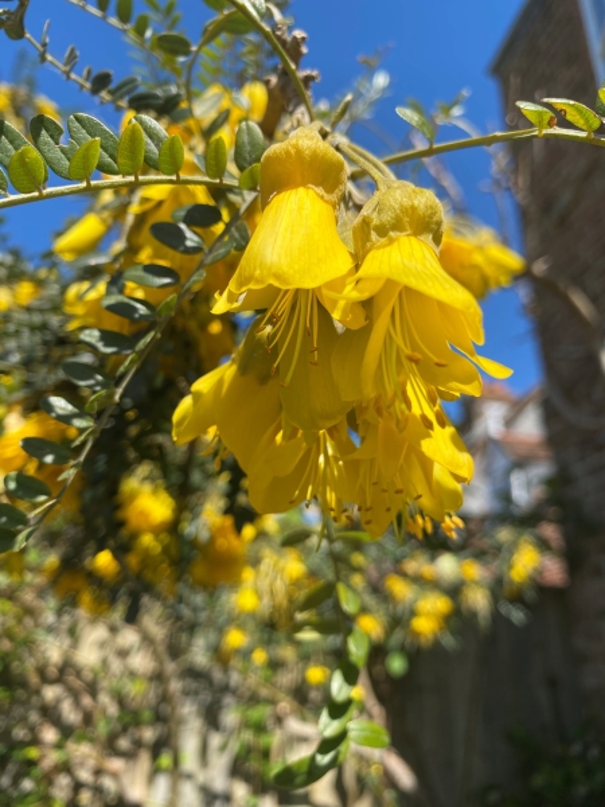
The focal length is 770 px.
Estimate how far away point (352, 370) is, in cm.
10.8
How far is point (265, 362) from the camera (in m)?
0.125
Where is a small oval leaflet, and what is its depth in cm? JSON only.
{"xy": [152, 276], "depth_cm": 13.2}
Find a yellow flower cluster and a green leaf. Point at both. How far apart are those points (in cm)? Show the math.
Yellow flower cluster: at (343, 353), depth ≈ 11.0 cm
Green leaf: at (51, 144), depth ≈ 10.9 cm
Offset across the image ≈ 5.1 cm
Depth offset = 11.0 - 10.9 = 0.1 cm
Total distance = sqrt(offset across the image^2 + depth offset^2) = sqrt(5.1^2 + 0.1^2) = 5.1 cm
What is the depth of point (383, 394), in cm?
11.4
